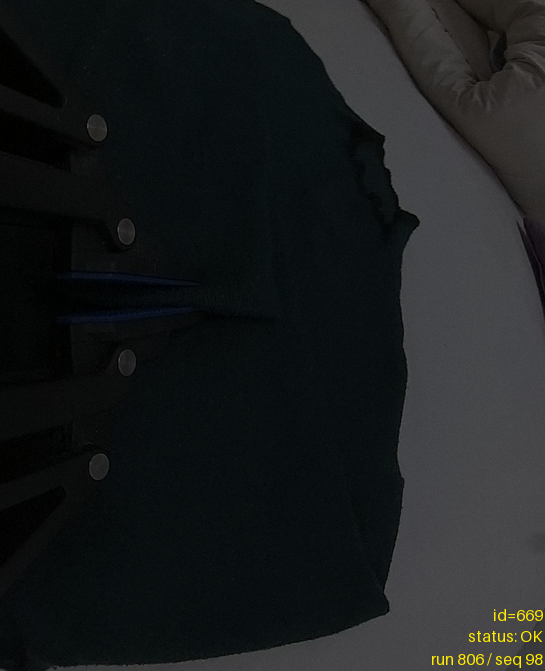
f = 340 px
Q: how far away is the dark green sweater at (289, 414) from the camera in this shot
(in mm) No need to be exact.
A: 138
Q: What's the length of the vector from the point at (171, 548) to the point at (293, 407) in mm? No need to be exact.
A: 76
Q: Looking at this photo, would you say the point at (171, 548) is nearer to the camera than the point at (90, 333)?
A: No
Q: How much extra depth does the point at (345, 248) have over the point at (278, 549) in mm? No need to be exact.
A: 66
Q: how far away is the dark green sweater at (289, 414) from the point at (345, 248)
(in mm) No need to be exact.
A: 100
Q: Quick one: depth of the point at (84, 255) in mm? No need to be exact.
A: 68
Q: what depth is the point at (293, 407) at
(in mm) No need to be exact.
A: 139
